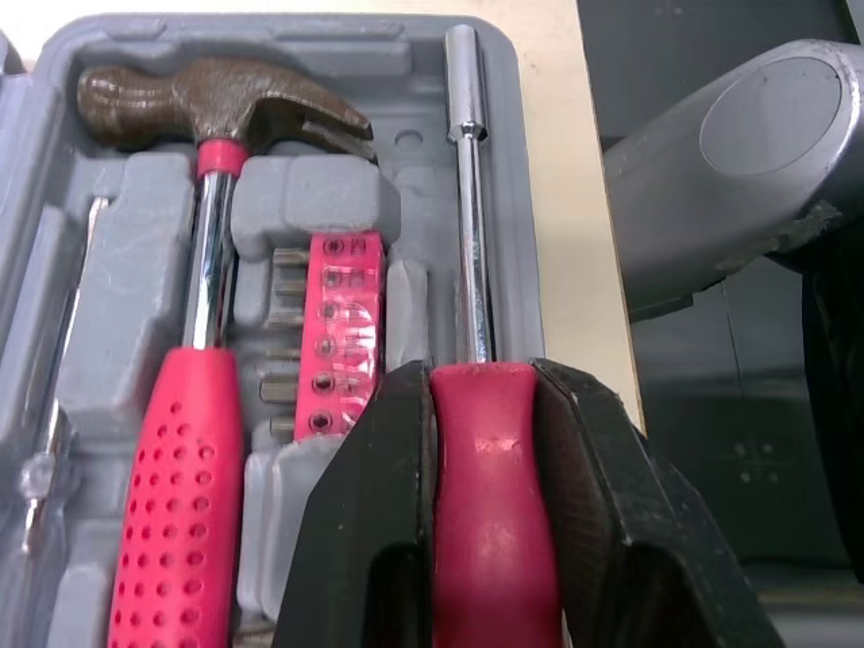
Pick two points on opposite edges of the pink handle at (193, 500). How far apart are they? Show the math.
Physical size ≈ 2.1 cm
Opposite edges: (128, 495), (239, 504)
Size in pixels = √((239 - 128)² + (504 - 495)²) = 111 px
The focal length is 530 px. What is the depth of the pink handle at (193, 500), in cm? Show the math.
Depth = focal length · physical size / size in pixels = 530 · 2.1 / 111 = 10.0 cm
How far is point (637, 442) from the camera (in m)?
0.068
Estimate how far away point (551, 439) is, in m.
0.080
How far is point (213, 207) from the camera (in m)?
0.123
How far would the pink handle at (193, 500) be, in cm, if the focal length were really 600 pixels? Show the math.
Depth = focal length · physical size / size in pixels = 600 · 2.1 / 111 = 11.4 cm
